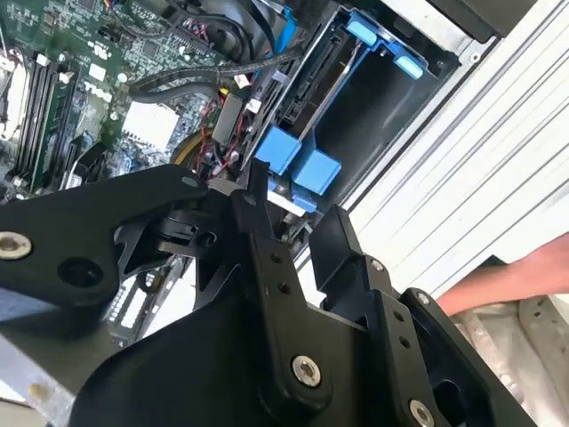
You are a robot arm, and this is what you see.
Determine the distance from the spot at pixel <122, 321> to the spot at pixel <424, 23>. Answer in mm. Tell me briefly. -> approx 397 mm
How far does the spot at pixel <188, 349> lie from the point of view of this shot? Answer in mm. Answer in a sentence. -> Its depth is about 65 mm.
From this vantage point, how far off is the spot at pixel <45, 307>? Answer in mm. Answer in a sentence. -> I'd estimate 59 mm.
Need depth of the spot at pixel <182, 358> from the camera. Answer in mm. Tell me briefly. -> Roughly 63 mm.
